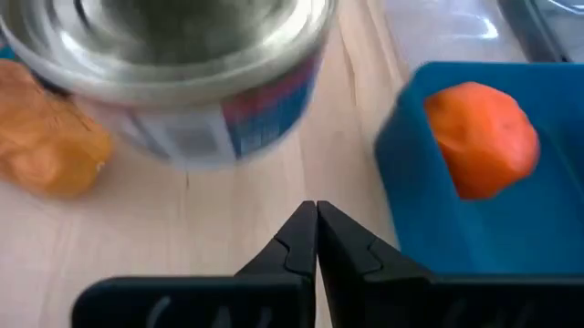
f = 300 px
Straight-line distance, the wrinkly orange-brown bread roll at x=56, y=144 to the orange fruit at x=485, y=135: 210mm.
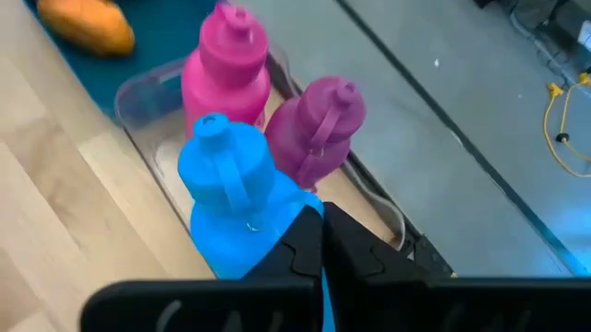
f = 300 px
Straight-line distance, the pink bottle at x=224, y=77 to the lid at x=233, y=35: 32mm.
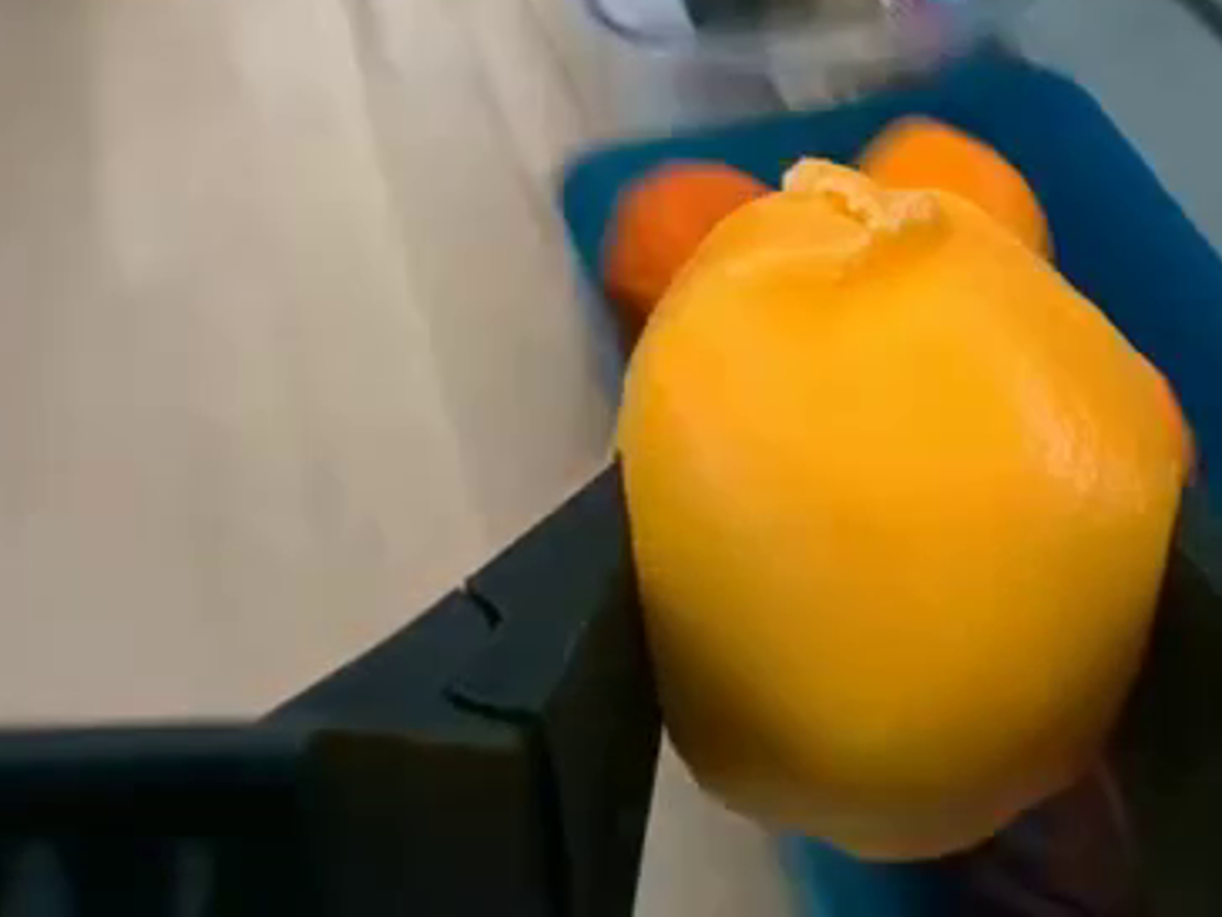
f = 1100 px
Straight-line distance, the yellow fruit at x=901, y=434 to the yellow-orange citrus fruit at x=924, y=156: 266mm.
